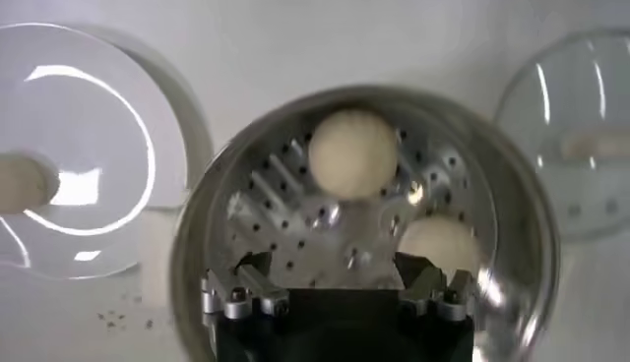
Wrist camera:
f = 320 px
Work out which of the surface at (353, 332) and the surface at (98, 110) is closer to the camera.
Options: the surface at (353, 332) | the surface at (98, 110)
the surface at (353, 332)
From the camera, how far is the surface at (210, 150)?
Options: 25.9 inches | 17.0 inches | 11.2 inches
17.0 inches
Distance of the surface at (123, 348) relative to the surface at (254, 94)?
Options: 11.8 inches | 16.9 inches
16.9 inches
